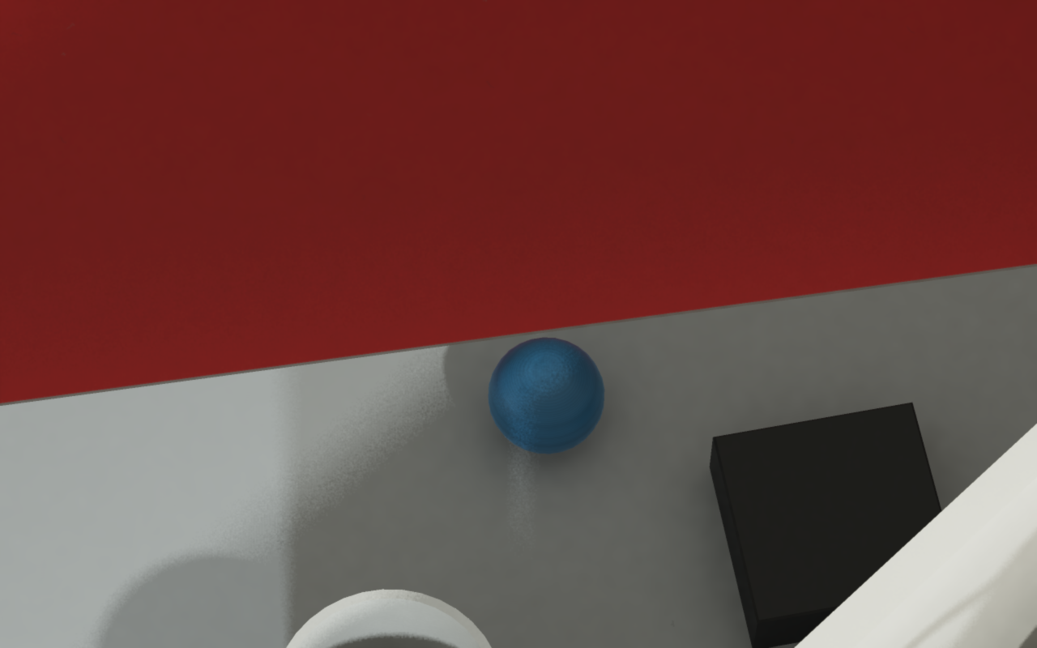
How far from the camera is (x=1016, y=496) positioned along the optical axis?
899 millimetres

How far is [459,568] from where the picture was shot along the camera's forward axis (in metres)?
1.13

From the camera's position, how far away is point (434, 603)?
3.387 feet

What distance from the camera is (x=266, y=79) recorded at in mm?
1934

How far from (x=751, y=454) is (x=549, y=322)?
75.0 cm

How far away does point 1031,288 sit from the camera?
117.4cm

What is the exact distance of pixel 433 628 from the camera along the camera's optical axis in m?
1.05

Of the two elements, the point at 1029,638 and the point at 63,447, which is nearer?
the point at 1029,638

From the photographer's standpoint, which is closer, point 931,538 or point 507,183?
point 931,538

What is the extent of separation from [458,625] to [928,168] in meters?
0.93

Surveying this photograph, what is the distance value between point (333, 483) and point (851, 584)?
182mm

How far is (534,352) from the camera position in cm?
112.1

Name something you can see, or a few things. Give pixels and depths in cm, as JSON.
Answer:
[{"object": "box", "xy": [818, 512], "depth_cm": 110.7}]

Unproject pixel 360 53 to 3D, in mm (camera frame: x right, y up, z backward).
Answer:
(-93, 158, -1942)

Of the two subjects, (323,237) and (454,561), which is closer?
(454,561)

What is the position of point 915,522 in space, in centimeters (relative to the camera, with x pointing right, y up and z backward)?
(13.2, -6.6, -110.5)

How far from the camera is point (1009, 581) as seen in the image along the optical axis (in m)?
0.97

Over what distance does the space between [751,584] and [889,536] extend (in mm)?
49
